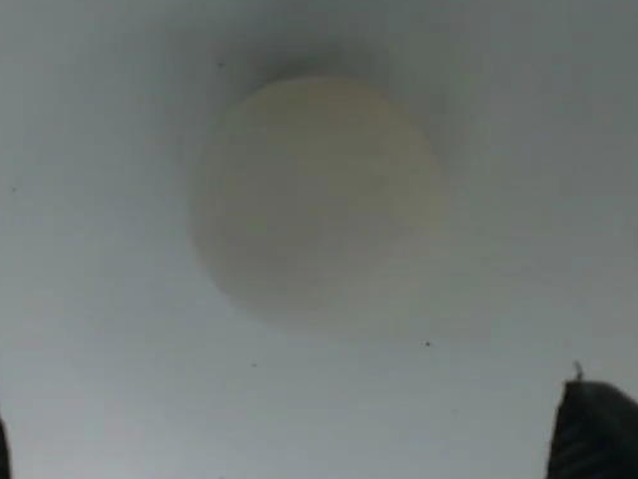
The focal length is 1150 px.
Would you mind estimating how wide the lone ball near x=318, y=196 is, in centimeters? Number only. 4.9
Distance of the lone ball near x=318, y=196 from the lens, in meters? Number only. 0.212
